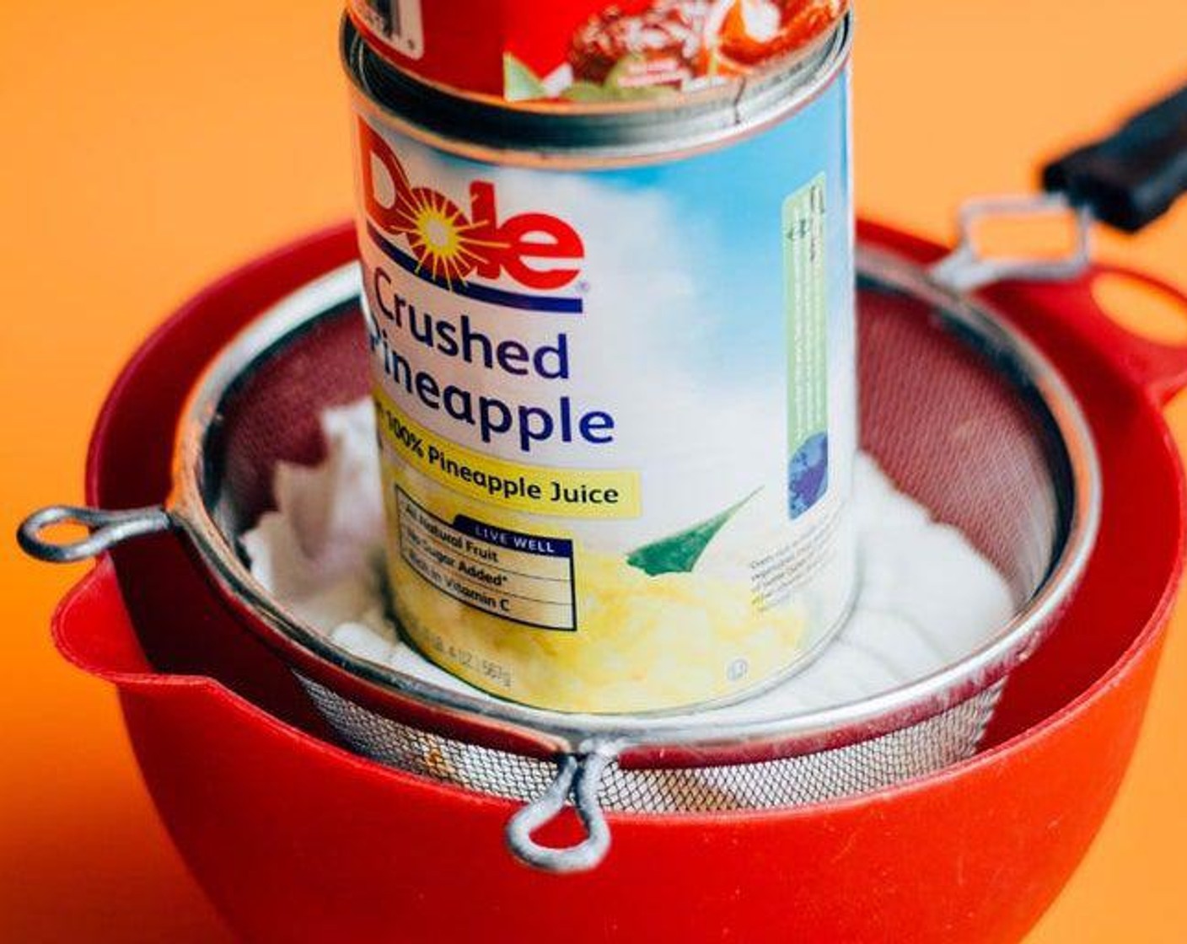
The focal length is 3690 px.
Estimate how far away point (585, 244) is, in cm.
61.2
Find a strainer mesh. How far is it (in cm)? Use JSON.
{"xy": [913, 438], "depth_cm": 77.4}
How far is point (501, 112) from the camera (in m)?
0.604
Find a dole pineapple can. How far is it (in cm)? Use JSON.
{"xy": [614, 380], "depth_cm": 62.5}
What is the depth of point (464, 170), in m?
0.613
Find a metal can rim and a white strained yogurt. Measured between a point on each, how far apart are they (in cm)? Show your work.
Metal can rim: pixel (589, 125), depth ≈ 60.2 cm
White strained yogurt: pixel (860, 662), depth ≈ 69.0 cm
Difference across the image ≈ 10.5 cm
Depth difference = 69.0 - 60.2 = 8.8 cm
Total distance = √(difference across the image² + depth difference²) = √(10.5² + 8.8²) = 13.7 cm
